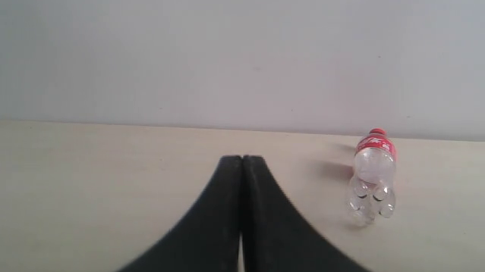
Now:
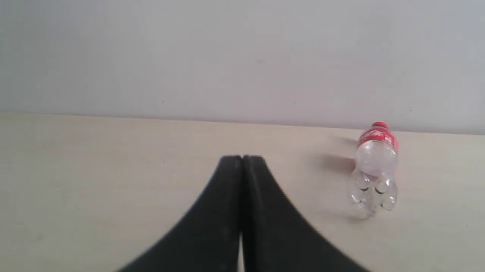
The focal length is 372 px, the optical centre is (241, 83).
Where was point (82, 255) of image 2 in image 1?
[81, 263]
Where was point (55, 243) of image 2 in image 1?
[54, 251]
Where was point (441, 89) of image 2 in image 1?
[439, 96]
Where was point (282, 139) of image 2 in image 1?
[281, 145]
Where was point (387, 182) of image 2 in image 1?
[385, 190]
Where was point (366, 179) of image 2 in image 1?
[364, 186]
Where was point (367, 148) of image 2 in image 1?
[365, 155]
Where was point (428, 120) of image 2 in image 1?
[427, 127]
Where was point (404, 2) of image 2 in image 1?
[401, 10]
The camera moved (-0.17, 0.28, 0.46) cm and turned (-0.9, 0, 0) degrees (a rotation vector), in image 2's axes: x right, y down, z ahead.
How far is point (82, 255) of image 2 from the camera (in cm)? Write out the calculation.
Match in image 1: (81, 263)
Lens distortion: small
With the camera's turn undone = (81, 263) rotated by (0.9, 0, 0) degrees = (82, 256)
Shift in y = 256 - 255 = 1 px, too small to triangulate
Estimated depth ≈ 38.4 cm
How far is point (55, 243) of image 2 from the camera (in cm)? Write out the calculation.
Match in image 1: (54, 251)
Lens distortion: small
With the camera's turn undone = (54, 251) rotated by (0.9, 0, 0) degrees = (55, 244)
Shift in y = 244 - 243 = 1 px, too small to triangulate
Estimated depth ≈ 39.5 cm
